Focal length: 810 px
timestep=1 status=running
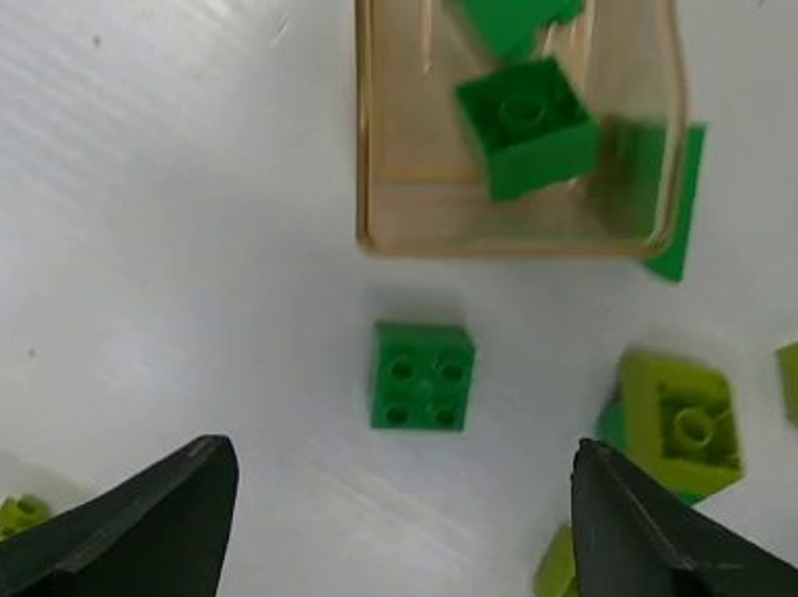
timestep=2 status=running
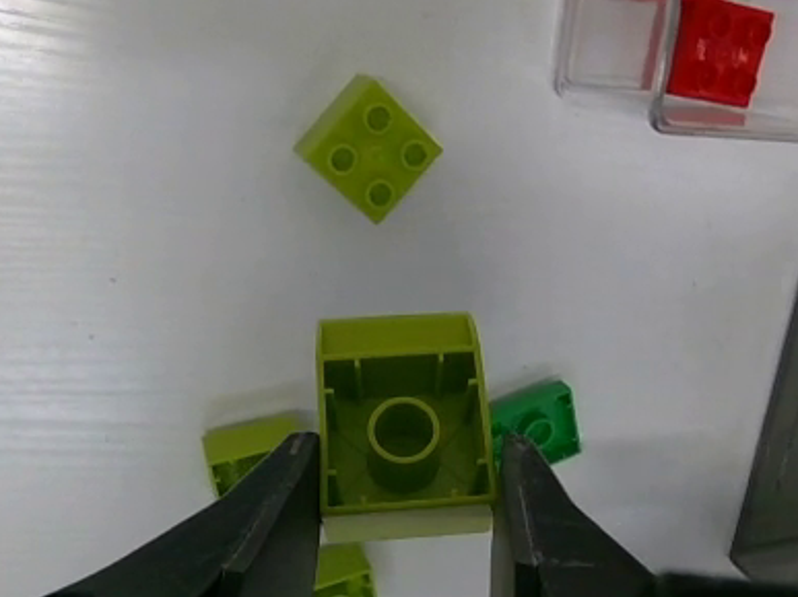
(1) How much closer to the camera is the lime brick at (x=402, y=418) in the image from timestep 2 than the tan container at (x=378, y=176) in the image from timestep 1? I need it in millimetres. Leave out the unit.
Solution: 96
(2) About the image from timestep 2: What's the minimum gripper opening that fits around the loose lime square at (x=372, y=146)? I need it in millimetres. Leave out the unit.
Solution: 34
